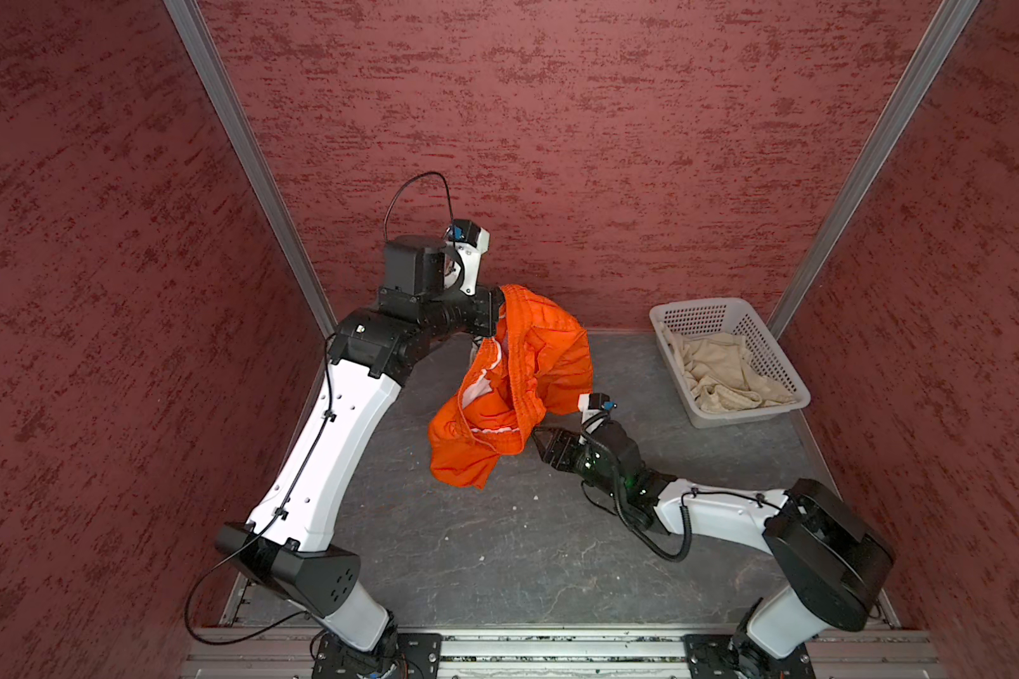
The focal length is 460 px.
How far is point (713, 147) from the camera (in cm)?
88.6
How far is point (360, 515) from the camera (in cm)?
91.2
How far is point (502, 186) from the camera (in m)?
0.95
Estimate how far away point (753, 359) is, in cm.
113.1
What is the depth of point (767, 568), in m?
0.86
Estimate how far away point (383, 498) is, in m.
0.94
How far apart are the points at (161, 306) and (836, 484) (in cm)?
132.9
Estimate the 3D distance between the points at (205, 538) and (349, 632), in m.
0.40
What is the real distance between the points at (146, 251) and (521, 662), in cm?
85.9
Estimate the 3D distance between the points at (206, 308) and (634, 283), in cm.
89.2
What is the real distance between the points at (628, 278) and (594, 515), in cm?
57.1
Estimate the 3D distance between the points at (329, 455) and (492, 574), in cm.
51.3
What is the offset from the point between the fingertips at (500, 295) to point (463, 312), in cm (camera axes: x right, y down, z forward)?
-4.0, 4.2, -11.3
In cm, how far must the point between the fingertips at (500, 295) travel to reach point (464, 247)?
12.8
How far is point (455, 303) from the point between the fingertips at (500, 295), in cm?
13.4
